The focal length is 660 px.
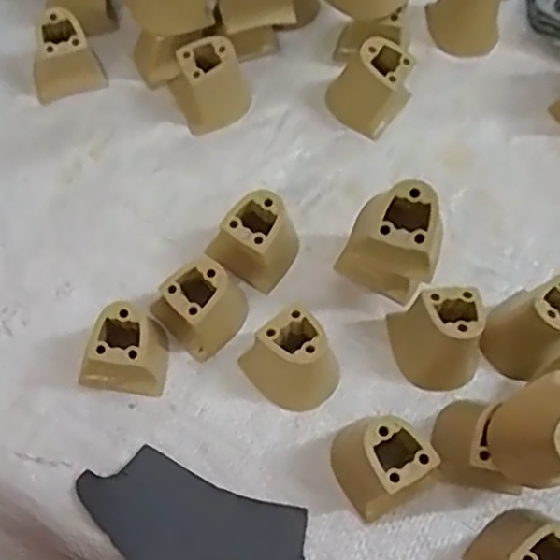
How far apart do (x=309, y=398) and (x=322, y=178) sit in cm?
14.2

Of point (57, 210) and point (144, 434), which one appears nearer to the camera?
point (144, 434)

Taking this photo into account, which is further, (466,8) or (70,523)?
(466,8)

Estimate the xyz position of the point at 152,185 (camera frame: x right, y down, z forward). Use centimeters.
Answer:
(-7.6, -5.5, 39.3)

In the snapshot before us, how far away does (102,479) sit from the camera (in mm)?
305

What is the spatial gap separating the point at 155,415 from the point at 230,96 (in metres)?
0.199

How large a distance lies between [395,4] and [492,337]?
0.205 metres

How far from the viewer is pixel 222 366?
34.9 cm

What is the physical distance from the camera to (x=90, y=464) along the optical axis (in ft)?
1.017

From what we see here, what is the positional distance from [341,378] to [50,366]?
154mm

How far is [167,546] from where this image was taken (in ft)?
0.979

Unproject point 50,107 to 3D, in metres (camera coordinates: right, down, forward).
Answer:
(-0.146, -0.109, 0.420)

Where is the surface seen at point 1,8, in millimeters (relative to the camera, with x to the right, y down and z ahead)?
(-189, -182, 452)

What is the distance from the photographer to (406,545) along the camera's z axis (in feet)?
1.026

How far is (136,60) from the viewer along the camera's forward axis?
439 millimetres

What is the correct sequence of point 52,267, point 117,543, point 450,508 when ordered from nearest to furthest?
1. point 117,543
2. point 450,508
3. point 52,267

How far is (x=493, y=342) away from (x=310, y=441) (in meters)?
0.109

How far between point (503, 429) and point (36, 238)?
0.262 meters

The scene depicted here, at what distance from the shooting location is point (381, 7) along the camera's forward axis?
425mm

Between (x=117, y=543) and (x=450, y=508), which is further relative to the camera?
(x=450, y=508)

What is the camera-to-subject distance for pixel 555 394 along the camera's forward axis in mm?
302

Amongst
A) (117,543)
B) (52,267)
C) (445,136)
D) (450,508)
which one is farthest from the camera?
(445,136)

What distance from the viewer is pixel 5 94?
42.3 centimetres
